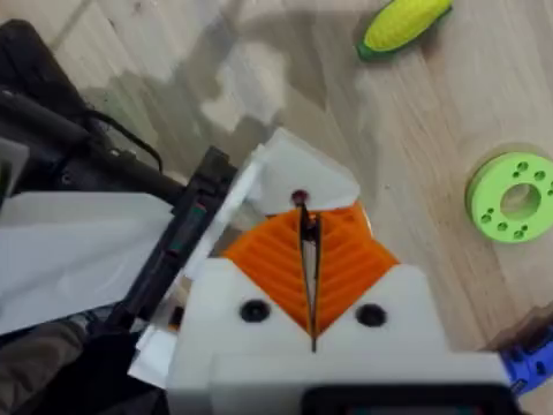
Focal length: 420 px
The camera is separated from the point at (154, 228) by 20.4 cm.
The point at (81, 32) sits 36.7 cm from the camera.
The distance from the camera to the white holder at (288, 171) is 21.2 cm.
